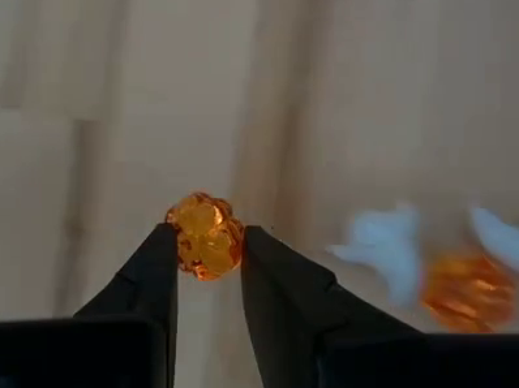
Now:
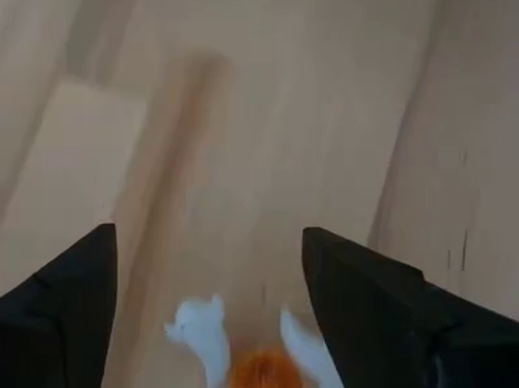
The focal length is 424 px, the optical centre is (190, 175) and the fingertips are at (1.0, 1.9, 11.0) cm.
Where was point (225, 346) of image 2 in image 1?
[415, 258]
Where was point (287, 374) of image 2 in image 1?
[492, 278]
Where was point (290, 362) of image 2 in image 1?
[494, 264]
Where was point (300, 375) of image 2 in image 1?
[511, 276]
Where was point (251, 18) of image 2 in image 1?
out of view
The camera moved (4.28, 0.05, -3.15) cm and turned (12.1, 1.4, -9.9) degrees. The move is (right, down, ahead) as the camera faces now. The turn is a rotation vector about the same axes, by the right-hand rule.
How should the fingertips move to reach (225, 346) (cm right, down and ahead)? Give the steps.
In image 1: (415, 258)
Lens distortion: small
Without the rotation = (415, 258) rotated by (-12.1, -1.4, 9.9) degrees = (392, 395)
Disparity in x = 392 - 225 = 167 px
Pixels from centre = 392 - 190 = 202 px
Depth = (focal length × move right - pixels from centre × move ahead) / disparity = (424 × 4.28 - 202 × (-3.15)) / 167 = (1814.72 - (-636.3)) / 167 = 2451.02 / 167 = 14.7 cm
Right of the camera = (x - centre x) × depth / focal length = (225 - 190) × 14.7 / 424 = 1.2 cm
Down from the camera = (y - centre y) × depth / focal length = (346 - 175) × 14.7 / 424 = 5.9 cm
Offset = (right, down, depth) - fingertips = (1.2, 5.9, 14.7) - (1.0, 1.9, 11.0) = (0.2, 4.0, 3.7) cm
If I closed now, would that point be between the fingertips? no
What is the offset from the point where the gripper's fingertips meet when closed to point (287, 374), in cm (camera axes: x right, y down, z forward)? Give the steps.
In image 1: (492, 278)
Lens distortion: small
Without the rotation = (492, 278) rotated by (-12.1, -1.4, 9.9) degrees = (472, 432)
Disparity in x = 472 - 287 = 185 px
Pixels from centre = 472 - 190 = 282 px
Depth = (focal length × move right - pixels from centre × move ahead) / disparity = (424 × 4.28 - 282 × (-3.15)) / 185 = (1814.72 - (-888.3)) / 185 = 2703.02 / 185 = 14.6 cm
Right of the camera = (x - centre x) × depth / focal length = (287 - 190) × 14.6 / 424 = 3.3 cm
Down from the camera = (y - centre y) × depth / focal length = (374 - 175) × 14.6 / 424 = 6.9 cm
Offset = (right, down, depth) - fingertips = (3.3, 6.9, 14.6) - (1.0, 1.9, 11.0) = (2.3, 5.0, 3.6) cm
If I closed now, would that point be between the fingertips? no
